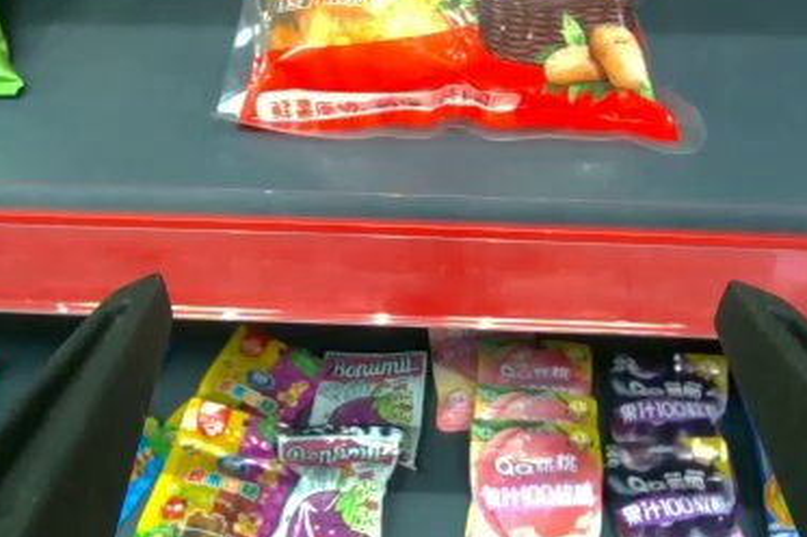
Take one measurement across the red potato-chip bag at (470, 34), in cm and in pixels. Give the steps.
Actual span ~ 16.4 cm
Endpoints: (241, 26), (644, 41)
Span in pixels = sqrt((644 - 241)**2 + (41 - 26)**2) = 403 px
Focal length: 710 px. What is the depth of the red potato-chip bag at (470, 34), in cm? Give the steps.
Depth = focal length * actual span / span in pixels = 710 * 16.4 / 403 = 28.9 cm
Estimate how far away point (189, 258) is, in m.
0.268
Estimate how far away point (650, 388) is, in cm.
69.1
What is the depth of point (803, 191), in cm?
26.8
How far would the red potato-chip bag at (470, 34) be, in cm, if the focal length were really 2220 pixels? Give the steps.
Depth = focal length * actual span / span in pixels = 2220 * 16.4 / 403 = 90.3 cm
